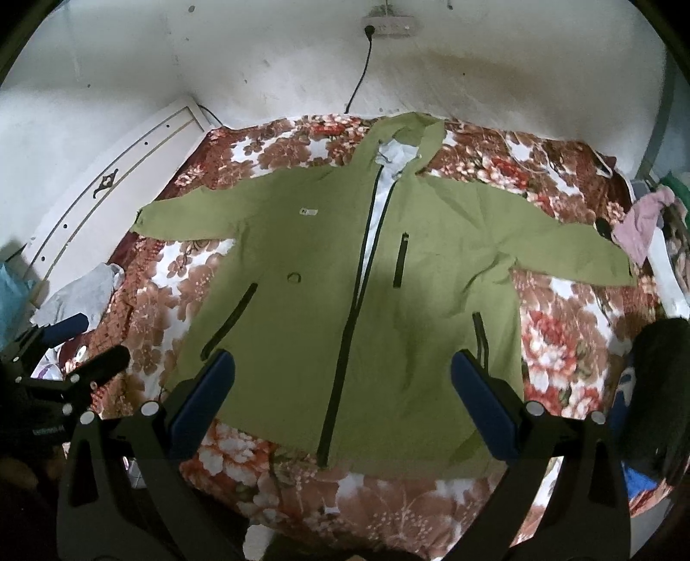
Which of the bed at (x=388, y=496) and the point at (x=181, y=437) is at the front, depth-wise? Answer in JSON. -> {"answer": "point at (x=181, y=437)"}
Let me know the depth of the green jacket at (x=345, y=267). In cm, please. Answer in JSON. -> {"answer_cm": 55.9}
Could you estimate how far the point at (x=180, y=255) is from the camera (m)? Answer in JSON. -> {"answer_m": 0.646}
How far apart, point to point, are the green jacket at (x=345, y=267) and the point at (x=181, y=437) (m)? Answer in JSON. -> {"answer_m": 0.507}
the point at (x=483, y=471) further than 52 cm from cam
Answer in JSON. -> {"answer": false}
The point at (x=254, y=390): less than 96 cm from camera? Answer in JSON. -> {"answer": true}
